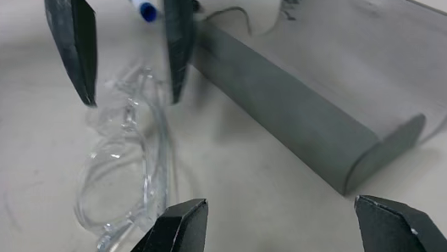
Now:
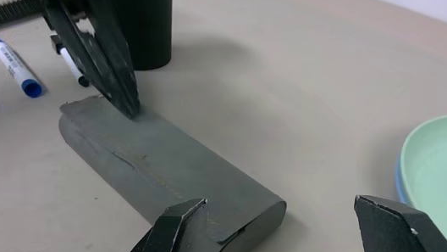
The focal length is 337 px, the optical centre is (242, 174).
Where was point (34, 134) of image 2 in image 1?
[150, 56]
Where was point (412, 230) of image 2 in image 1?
on the gripper
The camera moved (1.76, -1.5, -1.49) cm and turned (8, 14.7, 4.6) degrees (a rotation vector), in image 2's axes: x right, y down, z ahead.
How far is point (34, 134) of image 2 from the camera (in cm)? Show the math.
In image 1: (150, 56)
Lens distortion: small
Without the rotation = (150, 56) rotated by (-8, -14.7, -4.6) degrees = (45, 108)
Shift in y = 108 - 134 = -26 px
Pixels from centre = 108 - 174 = -66 px
Depth = (focal length × move down - pixels from centre × move ahead) / shift = (337 × (-1.5) - (-66) × (-1.49)) / (-26) = (-505.5 - 98.34) / (-26) = -603.84 / (-26) = 23.2 cm
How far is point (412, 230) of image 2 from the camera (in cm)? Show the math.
In image 1: it moves with the camera, so can't triangulate
Depth ≈ 7.3 cm
